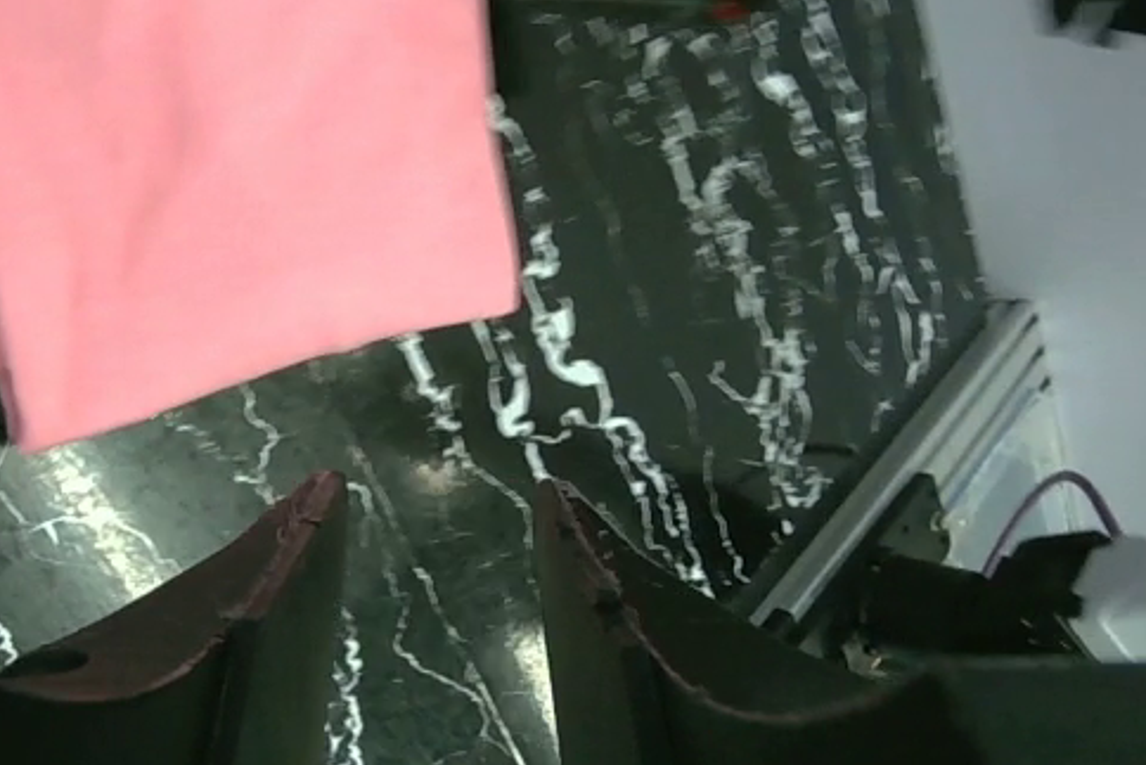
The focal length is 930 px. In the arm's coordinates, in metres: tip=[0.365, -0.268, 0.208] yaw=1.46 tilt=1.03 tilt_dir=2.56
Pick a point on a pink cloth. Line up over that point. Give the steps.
Pink cloth: at (181, 27)
Where the gripper would land: (105, 438)
Gap right in the image: about 0.017 m
Gap up in the image: about 0.130 m
Image right, in the arm's axes = (cos(yaw), sin(yaw)) = (cos(1.46), sin(1.46)) = (0.111, 0.994)
Image up, in the arm's axes = (-sin(yaw), cos(yaw)) = (-0.994, 0.111)
Move = gap right * image right + gap up * image up = 0.017 * (0.111, 0.994) + 0.130 * (-0.994, 0.111) = (-0.127, 0.031) m
Target = tip + move = (0.365, -0.268) + (-0.127, 0.031) = (0.238, -0.237) m
Distance to move = sqrt((-0.127)^2 + 0.031^2) = 0.131 m
Already lined up (within 0.02 m)? 0.131 >= 0.02, so no
